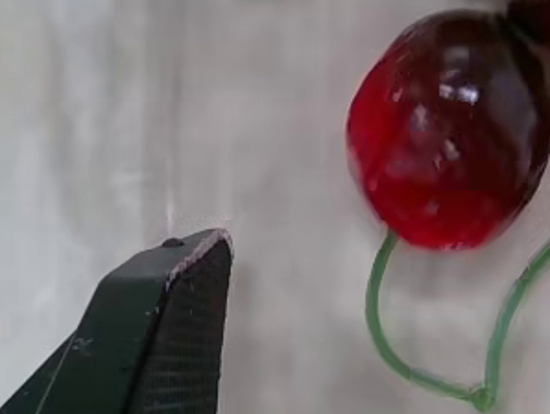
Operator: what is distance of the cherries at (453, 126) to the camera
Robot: It's about 3.6in away.
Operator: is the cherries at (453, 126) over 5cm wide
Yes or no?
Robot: No.
